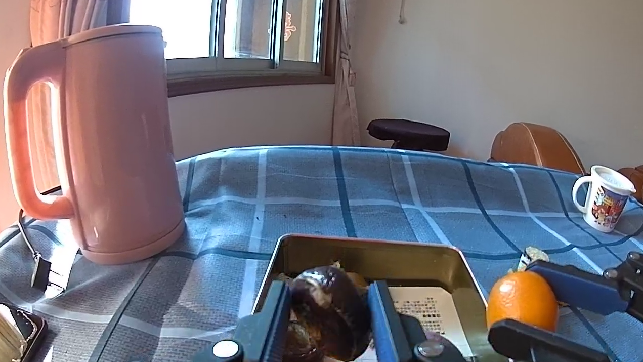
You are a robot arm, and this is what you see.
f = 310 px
Which way should the pink kettle be pushed to move it toward the middle of the photo, right or left?
Answer:
right
From the viewpoint of someone looking out from the camera, is the pink kettle on their right or left?
Answer:
left
If an ultrasonic sensor beside the lens pinged both, which echo would return last: the pink kettle or the dark wrinkled fruit at (x=327, y=303)?
Answer:
the pink kettle
